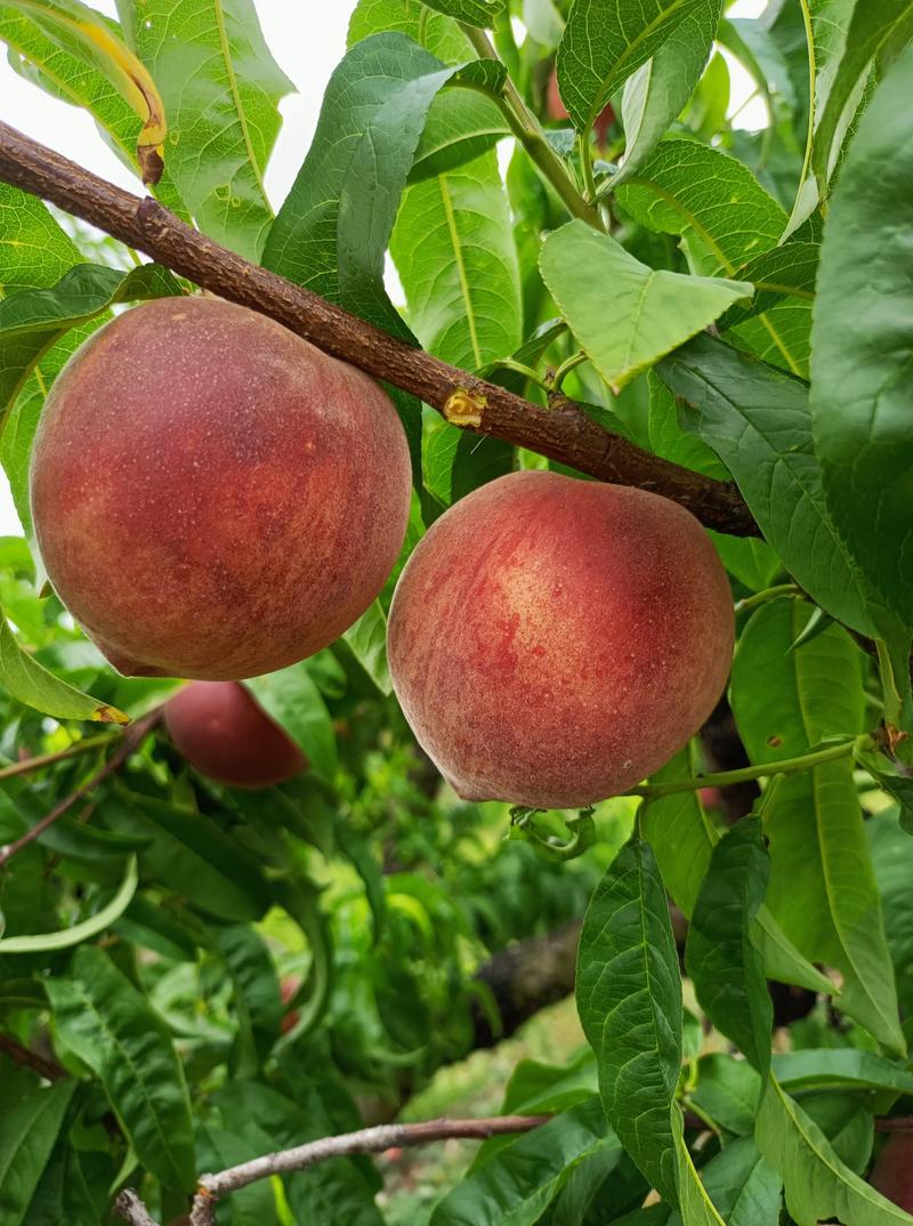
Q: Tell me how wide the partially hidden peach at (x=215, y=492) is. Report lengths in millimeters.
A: Probably around 71 mm.
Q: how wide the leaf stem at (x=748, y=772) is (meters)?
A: 0.003 m wide.
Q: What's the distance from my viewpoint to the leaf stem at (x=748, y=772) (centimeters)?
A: I'd estimate 37.1 cm.
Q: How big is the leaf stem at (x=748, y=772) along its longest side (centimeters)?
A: I'd guess 5.4 cm.
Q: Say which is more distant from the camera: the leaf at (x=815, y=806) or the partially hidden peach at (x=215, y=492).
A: That's the leaf.
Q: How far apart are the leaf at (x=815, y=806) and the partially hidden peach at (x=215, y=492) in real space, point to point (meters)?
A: Around 0.189 m, point to point.
